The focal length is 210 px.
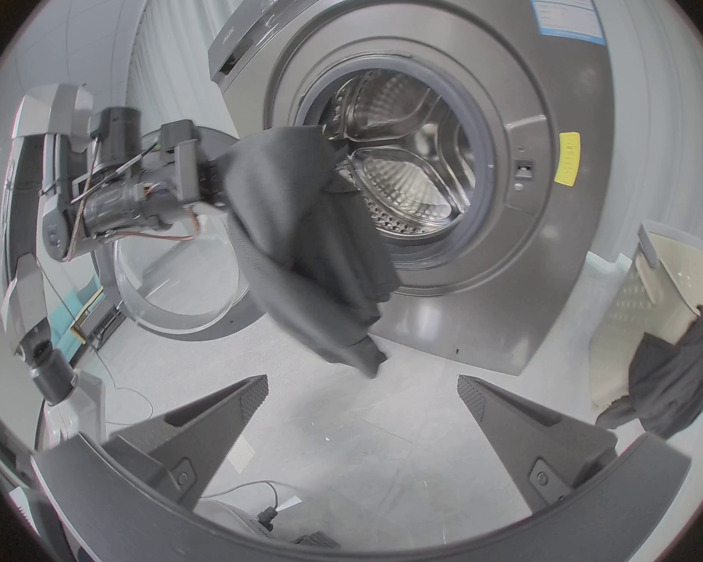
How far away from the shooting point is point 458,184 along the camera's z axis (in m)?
0.459

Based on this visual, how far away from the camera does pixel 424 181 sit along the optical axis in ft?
1.700

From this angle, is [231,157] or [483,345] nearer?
[231,157]

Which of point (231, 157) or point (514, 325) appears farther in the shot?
point (514, 325)

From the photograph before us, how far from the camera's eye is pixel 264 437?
0.467 meters

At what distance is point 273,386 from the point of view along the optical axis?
59.1 cm

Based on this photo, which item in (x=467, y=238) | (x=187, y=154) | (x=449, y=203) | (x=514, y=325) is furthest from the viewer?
(x=449, y=203)

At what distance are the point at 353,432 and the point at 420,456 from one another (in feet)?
0.547

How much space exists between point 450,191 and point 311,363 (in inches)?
25.67

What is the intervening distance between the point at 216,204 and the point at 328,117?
0.276m

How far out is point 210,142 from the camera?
0.267 meters

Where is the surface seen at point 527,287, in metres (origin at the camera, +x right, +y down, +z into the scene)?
(0.253, 0.012, 0.237)

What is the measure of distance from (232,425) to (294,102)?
386mm

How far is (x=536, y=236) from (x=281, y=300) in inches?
11.35

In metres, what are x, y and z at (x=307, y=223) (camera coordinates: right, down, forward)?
(-0.037, -0.049, 0.168)

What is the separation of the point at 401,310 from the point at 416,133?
439mm

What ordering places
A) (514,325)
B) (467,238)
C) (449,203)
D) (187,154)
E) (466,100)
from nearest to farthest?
1. (187,154)
2. (466,100)
3. (467,238)
4. (514,325)
5. (449,203)

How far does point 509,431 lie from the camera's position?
0.055m

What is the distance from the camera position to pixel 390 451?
0.376 m

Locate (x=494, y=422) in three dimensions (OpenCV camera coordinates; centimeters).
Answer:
(6.0, 6.1, 6.5)

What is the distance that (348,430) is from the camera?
1.443 feet

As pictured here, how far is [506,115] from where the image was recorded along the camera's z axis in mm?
134
